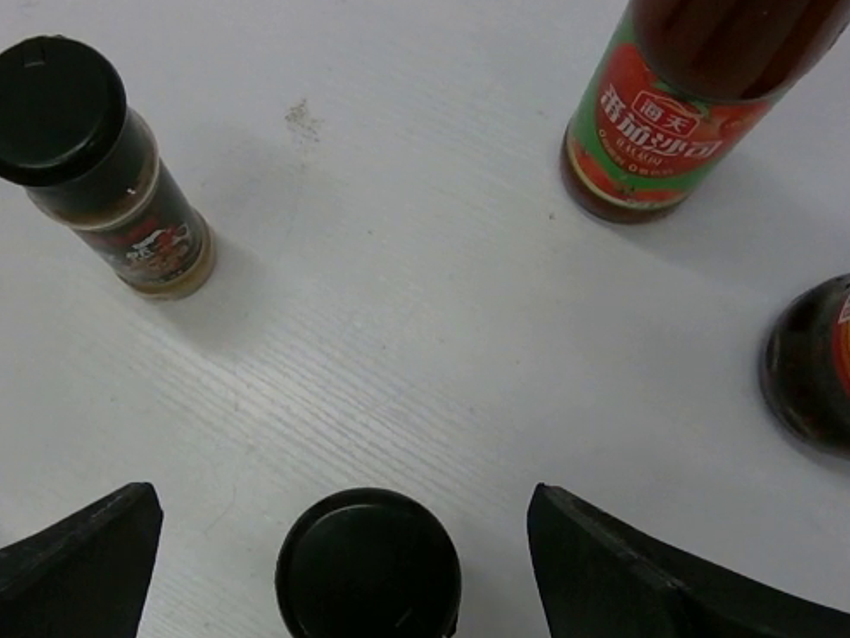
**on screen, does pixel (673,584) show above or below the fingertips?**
below

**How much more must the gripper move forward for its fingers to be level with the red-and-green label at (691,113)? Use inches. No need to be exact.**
4 in

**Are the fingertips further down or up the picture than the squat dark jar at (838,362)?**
down

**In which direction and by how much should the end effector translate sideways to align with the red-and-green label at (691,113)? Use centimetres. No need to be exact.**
10 cm to the right

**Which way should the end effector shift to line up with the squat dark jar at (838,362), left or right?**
right

